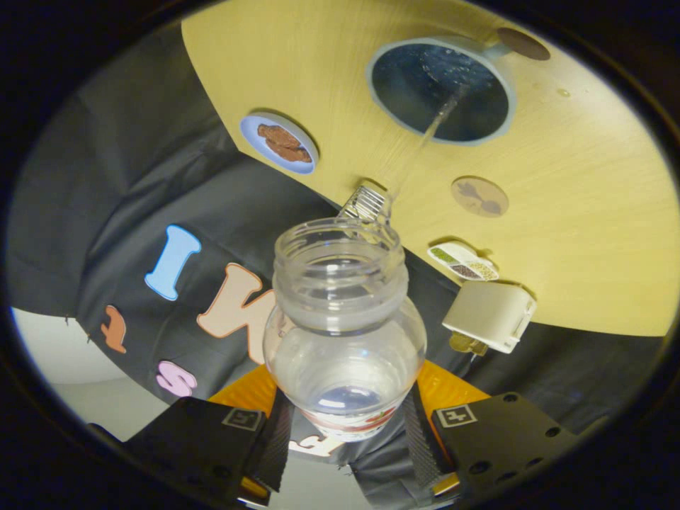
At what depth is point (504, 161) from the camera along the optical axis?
7.83 inches

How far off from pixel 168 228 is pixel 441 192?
0.88 m

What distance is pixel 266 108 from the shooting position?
34.6 centimetres

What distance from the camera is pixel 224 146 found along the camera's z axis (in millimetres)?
693

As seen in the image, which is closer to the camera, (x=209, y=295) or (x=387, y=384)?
(x=387, y=384)

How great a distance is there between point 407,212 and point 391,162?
175 millimetres

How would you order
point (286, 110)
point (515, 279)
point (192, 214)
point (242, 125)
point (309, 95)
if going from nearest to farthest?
point (309, 95)
point (286, 110)
point (242, 125)
point (515, 279)
point (192, 214)

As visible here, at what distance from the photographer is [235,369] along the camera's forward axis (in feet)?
2.31

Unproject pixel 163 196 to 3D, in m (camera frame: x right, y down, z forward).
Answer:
(-0.690, -0.268, 0.681)

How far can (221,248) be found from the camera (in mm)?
718

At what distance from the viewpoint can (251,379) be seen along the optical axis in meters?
0.10

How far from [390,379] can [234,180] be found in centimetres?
82.9

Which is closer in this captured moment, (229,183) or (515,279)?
(515,279)

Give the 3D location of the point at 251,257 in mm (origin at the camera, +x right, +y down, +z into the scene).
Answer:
(-293, 7, 727)

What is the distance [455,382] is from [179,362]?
1042mm

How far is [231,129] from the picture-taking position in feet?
1.55

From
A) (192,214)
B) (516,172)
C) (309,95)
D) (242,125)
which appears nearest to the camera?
(516,172)

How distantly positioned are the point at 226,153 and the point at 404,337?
2.934 feet

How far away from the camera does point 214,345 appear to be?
70.4 centimetres

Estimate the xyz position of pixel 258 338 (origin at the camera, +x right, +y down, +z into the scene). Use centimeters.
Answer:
(-28.3, 32.4, 71.7)

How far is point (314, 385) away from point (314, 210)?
0.72 m

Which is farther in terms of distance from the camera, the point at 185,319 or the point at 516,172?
the point at 185,319

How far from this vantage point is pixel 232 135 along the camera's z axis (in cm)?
51.3
